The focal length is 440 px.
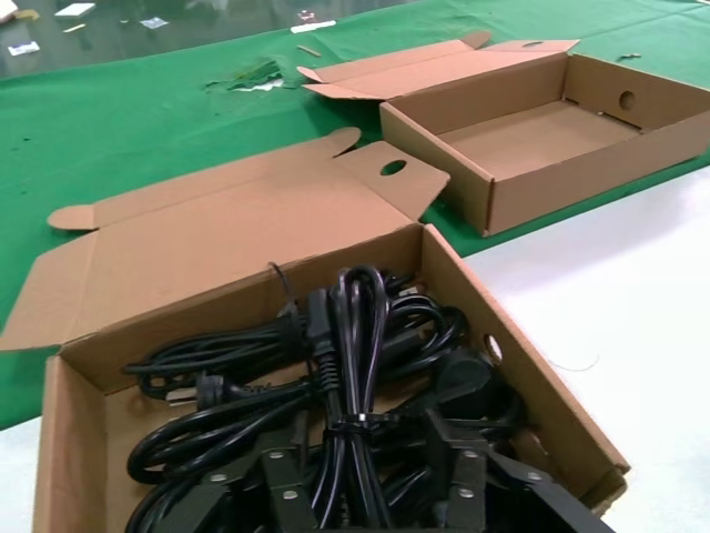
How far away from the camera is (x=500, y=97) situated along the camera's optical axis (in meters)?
0.486

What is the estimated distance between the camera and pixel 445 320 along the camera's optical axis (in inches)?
10.95

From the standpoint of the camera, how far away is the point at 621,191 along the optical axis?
0.382m

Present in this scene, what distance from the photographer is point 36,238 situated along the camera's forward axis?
39.6 centimetres

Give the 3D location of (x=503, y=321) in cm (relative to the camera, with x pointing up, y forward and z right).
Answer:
(-3.1, 23.8, 8.3)

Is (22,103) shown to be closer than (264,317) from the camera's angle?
No

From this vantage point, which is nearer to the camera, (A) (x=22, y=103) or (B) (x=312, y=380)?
(B) (x=312, y=380)

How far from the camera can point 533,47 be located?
0.546 metres

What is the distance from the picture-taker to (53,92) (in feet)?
1.984

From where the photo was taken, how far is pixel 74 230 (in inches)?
15.75

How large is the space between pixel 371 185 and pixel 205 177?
181 mm

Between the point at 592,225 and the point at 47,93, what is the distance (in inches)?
27.73

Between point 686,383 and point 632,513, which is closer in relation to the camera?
point 632,513

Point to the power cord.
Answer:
[353, 368]

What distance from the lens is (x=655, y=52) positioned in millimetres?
600

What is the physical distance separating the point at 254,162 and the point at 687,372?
397mm

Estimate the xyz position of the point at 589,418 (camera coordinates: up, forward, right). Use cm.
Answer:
(-7.0, 19.6, 10.8)

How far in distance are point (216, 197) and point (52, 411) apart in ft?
0.729
